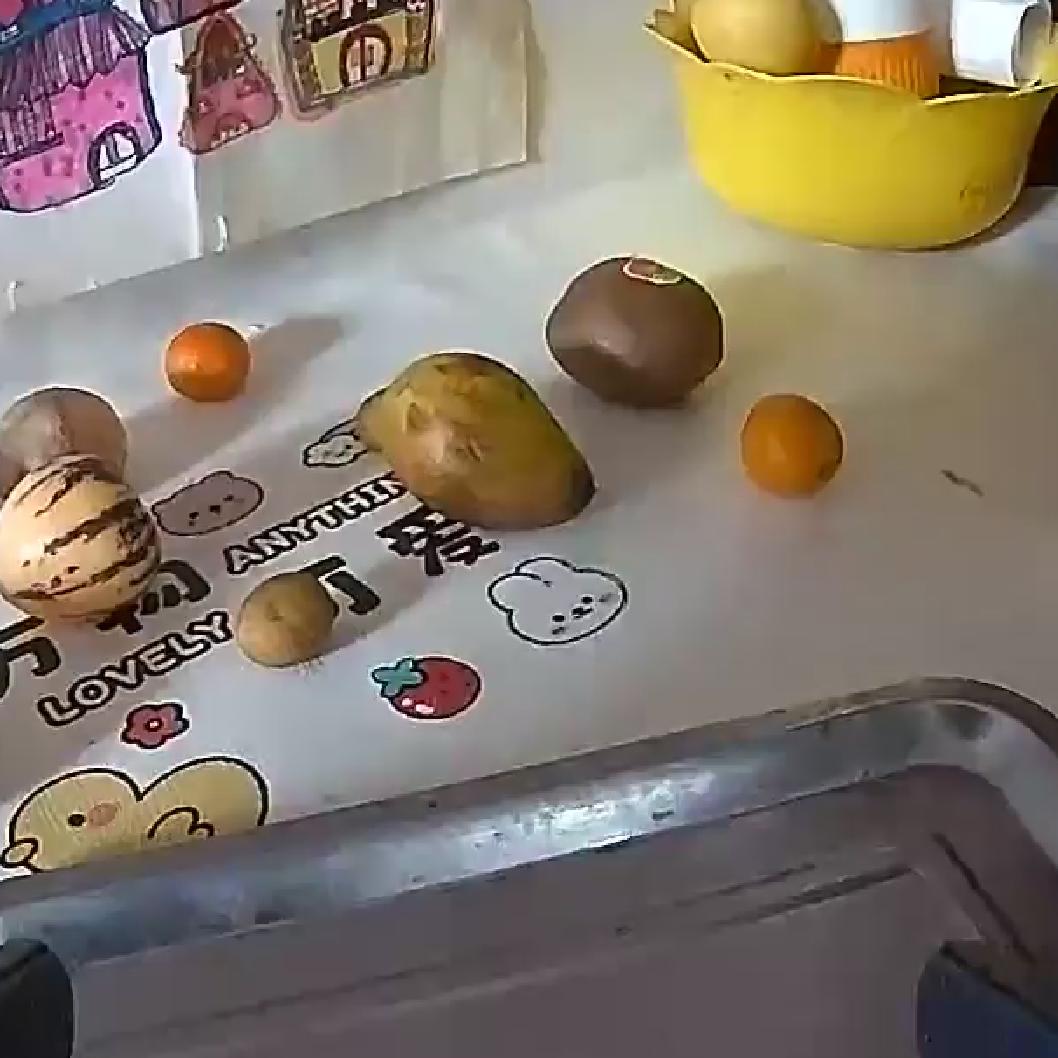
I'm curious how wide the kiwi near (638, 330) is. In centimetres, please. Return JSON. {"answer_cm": 6.2}
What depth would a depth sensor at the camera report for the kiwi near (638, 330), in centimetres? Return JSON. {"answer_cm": 46.4}
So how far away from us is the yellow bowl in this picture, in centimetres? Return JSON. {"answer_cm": 53.7}
